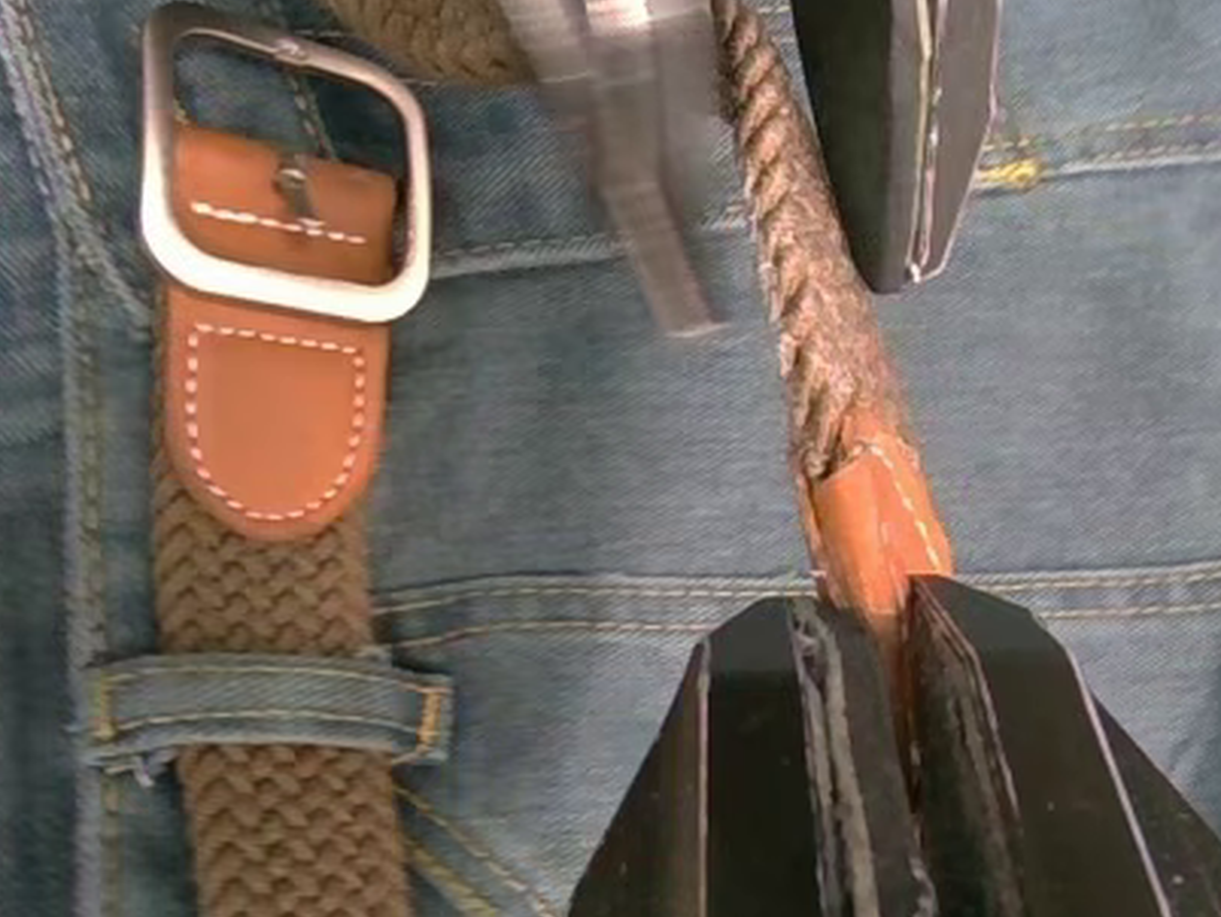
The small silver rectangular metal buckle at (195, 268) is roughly 4.0cm across.
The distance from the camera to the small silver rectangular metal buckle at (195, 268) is 16.0cm.
